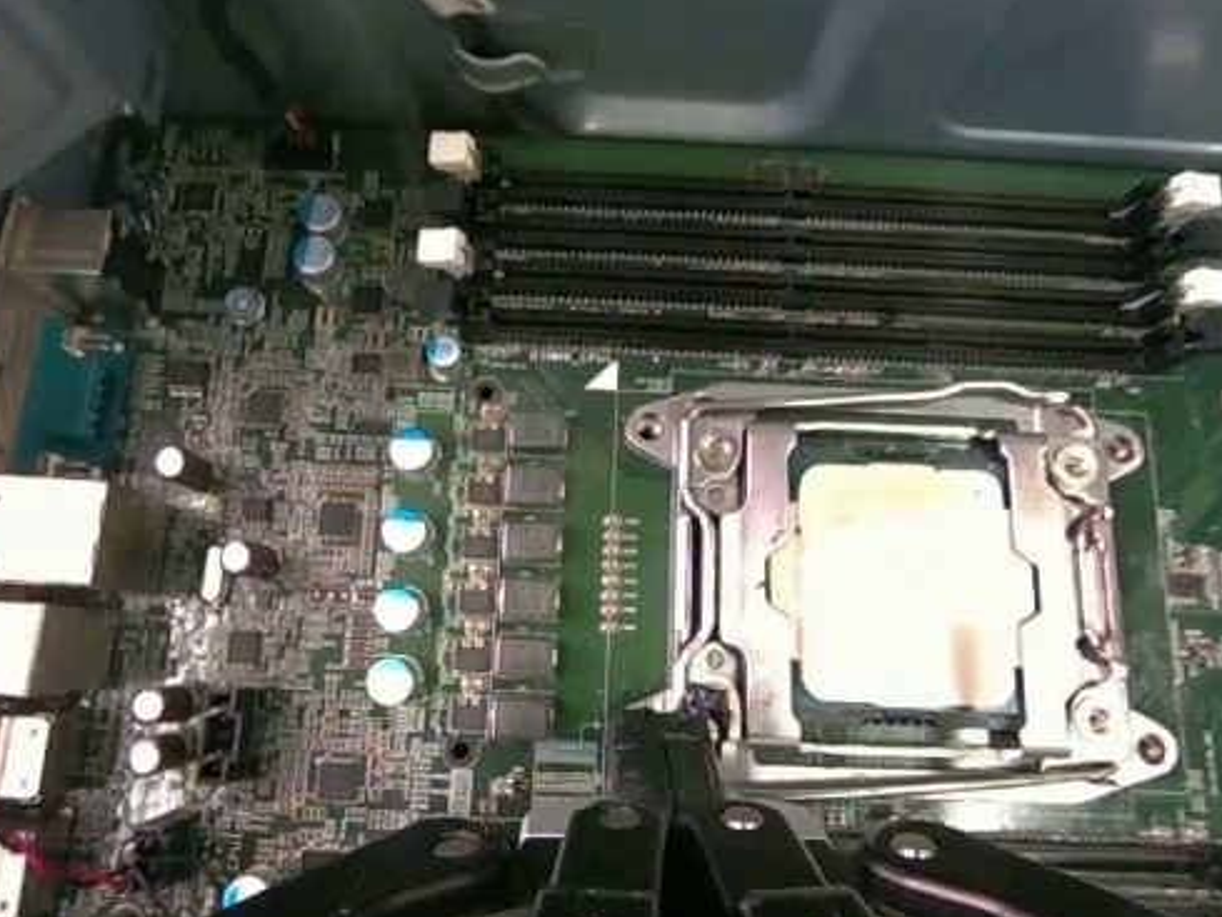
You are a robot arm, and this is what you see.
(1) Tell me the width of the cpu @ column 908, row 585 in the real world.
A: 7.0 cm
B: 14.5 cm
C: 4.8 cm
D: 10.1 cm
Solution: C
